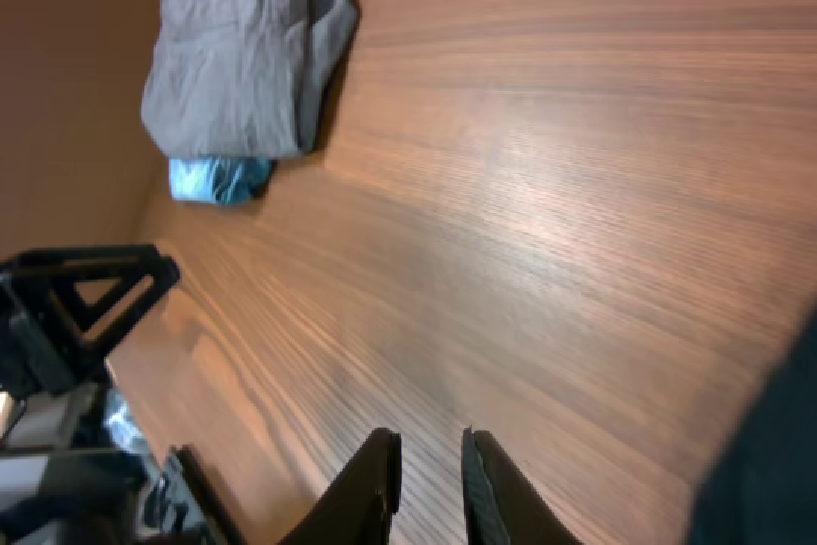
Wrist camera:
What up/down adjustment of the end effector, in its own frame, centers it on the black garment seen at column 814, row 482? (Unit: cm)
10.0 cm down
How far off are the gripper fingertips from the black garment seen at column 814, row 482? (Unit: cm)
Approx. 21.1 cm
